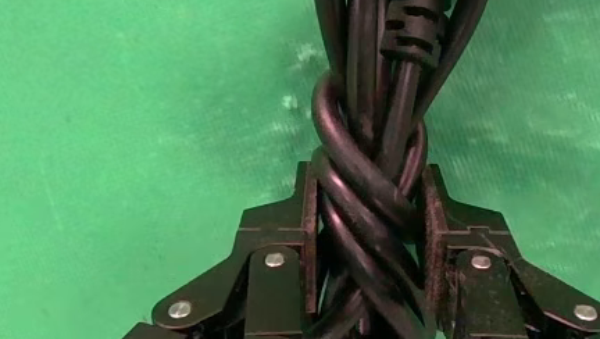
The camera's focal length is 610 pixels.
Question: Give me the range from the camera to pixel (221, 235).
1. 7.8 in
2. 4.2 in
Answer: 1

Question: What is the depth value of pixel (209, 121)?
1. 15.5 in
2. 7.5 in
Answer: 2

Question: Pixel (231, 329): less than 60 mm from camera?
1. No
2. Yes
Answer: 1

